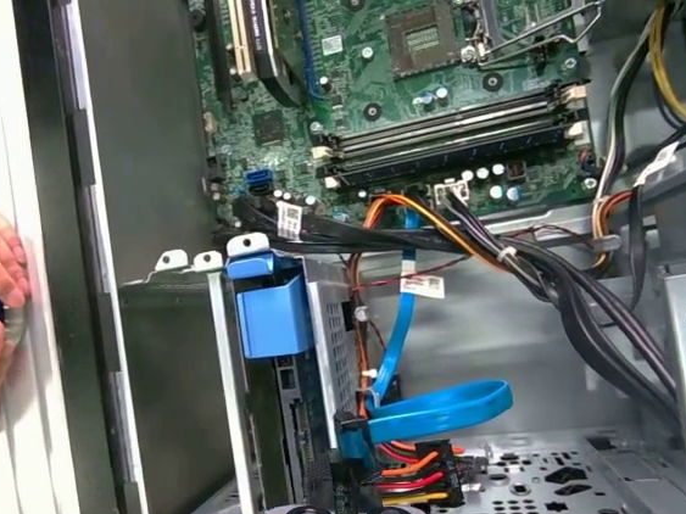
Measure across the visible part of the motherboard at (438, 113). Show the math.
Actual span ≈ 24.4 cm
Endpoints: (204, 113), (587, 113)
Apparent span = 587 − 204 = 383 px
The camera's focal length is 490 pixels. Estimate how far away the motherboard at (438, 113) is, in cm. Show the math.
Distance = focal length × actual span / apparent span = 490 × 24.4 / 383 = 31.2 cm
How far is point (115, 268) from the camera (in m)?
0.208
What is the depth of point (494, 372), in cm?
31.5
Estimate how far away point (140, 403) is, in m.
0.226
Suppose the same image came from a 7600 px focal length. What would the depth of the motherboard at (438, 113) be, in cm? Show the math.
Distance = focal length × actual span / apparent span = 7600 × 24.4 / 383 = 484.2 cm
